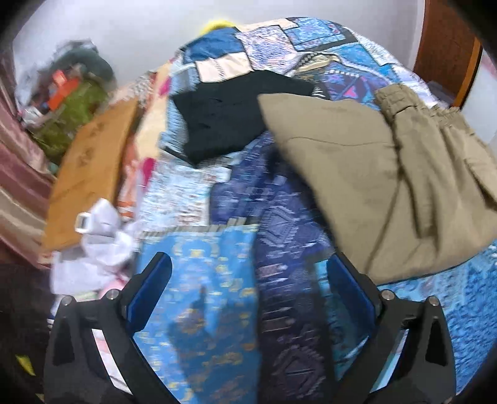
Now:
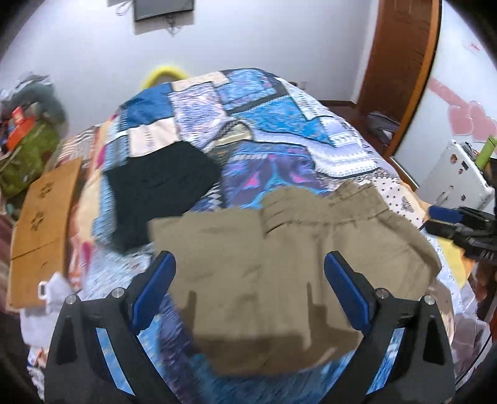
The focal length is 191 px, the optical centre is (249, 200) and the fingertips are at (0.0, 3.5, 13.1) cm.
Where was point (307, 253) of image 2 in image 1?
[439, 138]
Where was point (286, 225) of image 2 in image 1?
[412, 107]
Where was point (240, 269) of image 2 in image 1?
[377, 147]
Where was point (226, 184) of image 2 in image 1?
[328, 88]
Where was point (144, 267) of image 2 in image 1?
[222, 179]
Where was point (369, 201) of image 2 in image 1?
[460, 122]
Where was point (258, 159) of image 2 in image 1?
[352, 76]
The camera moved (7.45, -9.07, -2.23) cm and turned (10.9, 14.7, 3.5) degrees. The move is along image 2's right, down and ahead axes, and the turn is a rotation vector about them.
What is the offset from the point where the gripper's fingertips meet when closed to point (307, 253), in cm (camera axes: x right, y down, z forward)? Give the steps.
Same point in image 1: (439, 138)
Lens distortion: too large to triangulate
Depth by eye ≈ 18.3 cm
Right of the camera ≈ 5.9 cm
Down from the camera ≈ 5.4 cm
Offset = (right, down, depth) − fingertips = (5.9, 5.4, 18.3) − (0.0, 3.5, 13.1) = (5.9, 1.9, 5.2) cm
Is that point where the fingertips would close? no
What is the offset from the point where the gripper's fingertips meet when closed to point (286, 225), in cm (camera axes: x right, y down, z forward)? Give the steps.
Same point in image 1: (412, 107)
Lens distortion: too large to triangulate
Depth by eye ≈ 20.4 cm
Right of the camera = (x − centre x) × depth ÷ focal length = (286 − 249) × 20.4 ÷ 191 = 4.0 cm
Down from the camera = (y − centre y) × depth ÷ focal length = (225 − 200) × 20.4 ÷ 191 = 2.7 cm
Offset = (right, down, depth) − fingertips = (4.0, 2.7, 20.4) − (0.0, 3.5, 13.1) = (4.0, -0.8, 7.3) cm
Is that point where the fingertips would close? no
